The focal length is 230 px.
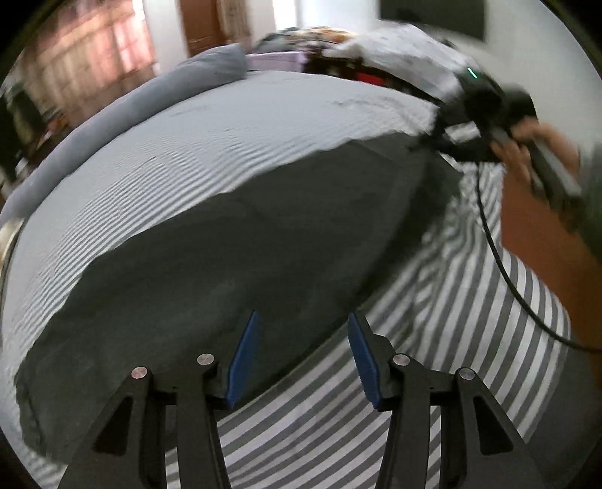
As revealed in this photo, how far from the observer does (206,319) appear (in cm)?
19.3

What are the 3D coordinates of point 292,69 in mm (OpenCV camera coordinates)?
(-99, -1757, 1691)

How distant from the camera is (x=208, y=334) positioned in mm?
185

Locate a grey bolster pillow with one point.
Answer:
(124, 112)

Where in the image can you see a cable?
[503,271]

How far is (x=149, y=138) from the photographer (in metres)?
0.502

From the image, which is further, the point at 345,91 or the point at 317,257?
the point at 345,91

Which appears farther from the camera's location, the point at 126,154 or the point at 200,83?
the point at 200,83

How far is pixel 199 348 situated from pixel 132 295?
10.9 cm

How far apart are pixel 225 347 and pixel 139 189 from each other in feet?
1.321

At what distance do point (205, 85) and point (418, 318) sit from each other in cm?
115.4

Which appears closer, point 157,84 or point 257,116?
point 257,116

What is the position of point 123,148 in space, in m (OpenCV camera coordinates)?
(-0.559, -0.330, 0.505)

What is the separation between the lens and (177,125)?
524 mm

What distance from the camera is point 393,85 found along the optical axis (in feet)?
4.169

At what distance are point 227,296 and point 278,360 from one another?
7.6cm

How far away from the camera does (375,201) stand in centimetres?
27.3

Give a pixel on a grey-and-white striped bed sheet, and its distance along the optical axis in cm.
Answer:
(196, 150), 39.7 cm

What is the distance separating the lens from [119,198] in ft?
1.087

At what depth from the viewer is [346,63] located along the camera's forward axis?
4.527 ft
